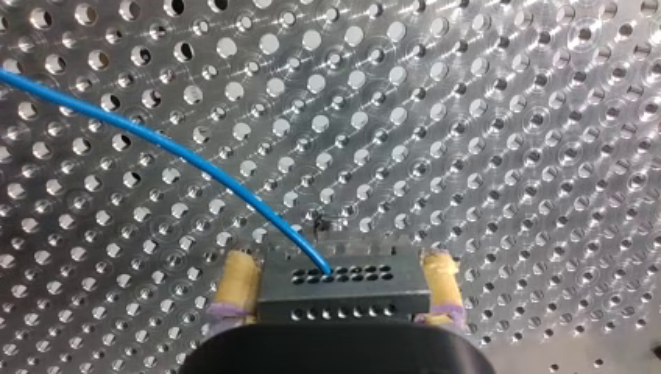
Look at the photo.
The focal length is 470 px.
**Question:** Estimate depth: point (602,192). (Unit: centimetres)
**Answer:** approximately 28.2 cm

**Question:** Please compare point (639,203) and point (421,21) and say which is nearer to the camera.
**Answer:** point (421,21)

**Question:** What's the camera's distance to point (78,159)? (Unit: centimetres)
**Answer:** approximately 25.5 cm

**Question:** Is point (527,56) nearer to the point the photo was taken from than point (131,289)?
**Answer:** yes

**Question:** Let me know the depth of point (509,58). (Unit: centimetres)
**Answer:** approximately 24.7 cm

**Question:** What's the as-the-crow-flies distance from point (527,56) to point (78,159)? (Unit: centimetres)
**Answer:** approximately 24.5 cm

